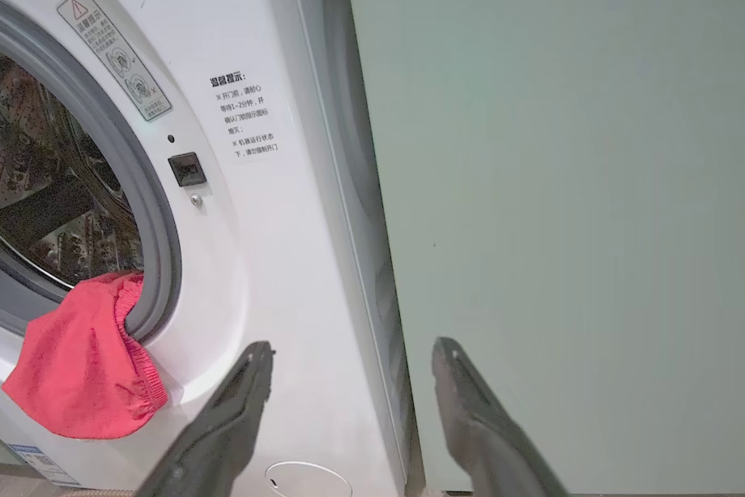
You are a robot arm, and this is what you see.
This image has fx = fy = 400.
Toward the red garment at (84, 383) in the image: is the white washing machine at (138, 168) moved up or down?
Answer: down
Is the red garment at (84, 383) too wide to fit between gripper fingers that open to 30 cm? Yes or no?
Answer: No.
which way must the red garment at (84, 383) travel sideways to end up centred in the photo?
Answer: right
